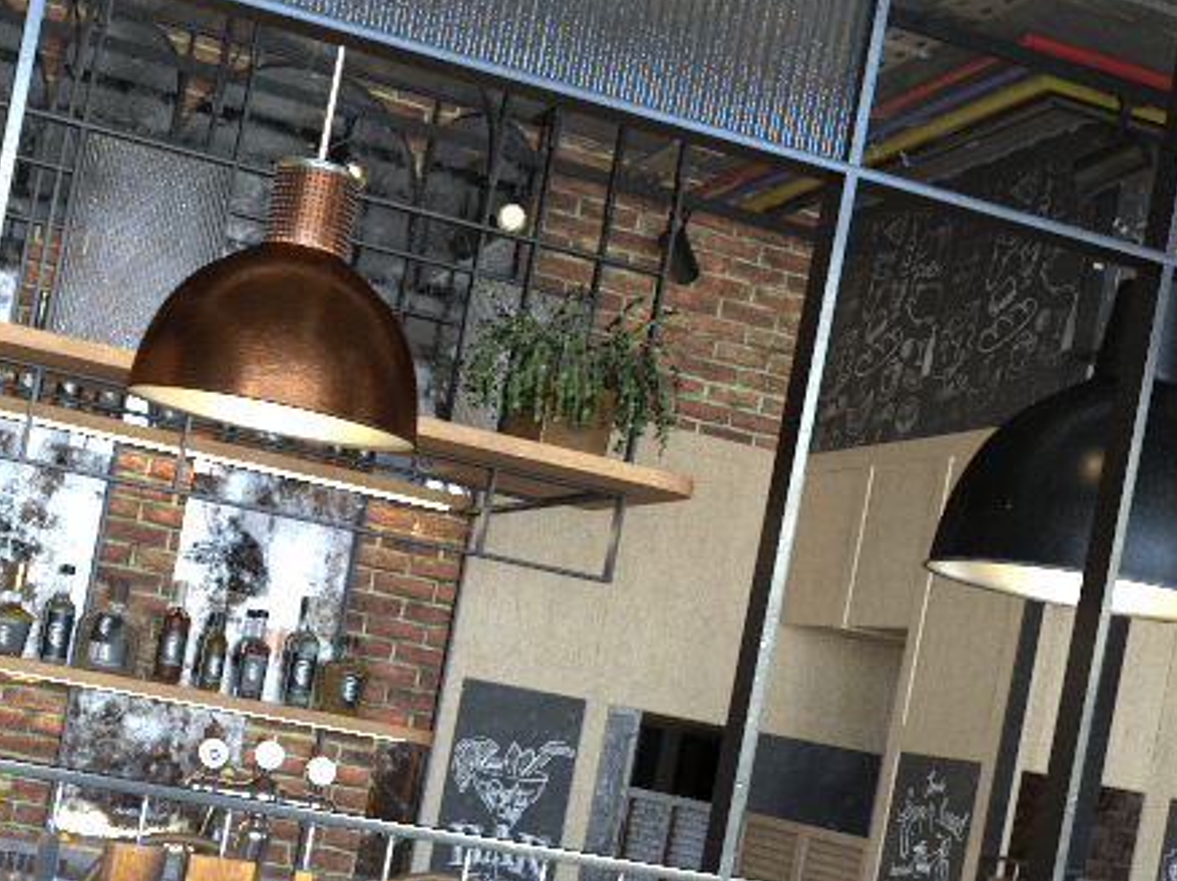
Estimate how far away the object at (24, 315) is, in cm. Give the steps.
Opposite edges: (24, 300), (34, 404)
Actual size: about 29.2 cm
Apparent size = sqrt((34 - 24)^2 + (404 - 300)^2) = 104 px
Focal length: about 2370 px
Depth = focal length * actual size / apparent size = 2370 * 29.2 / 104 = 665.4 cm
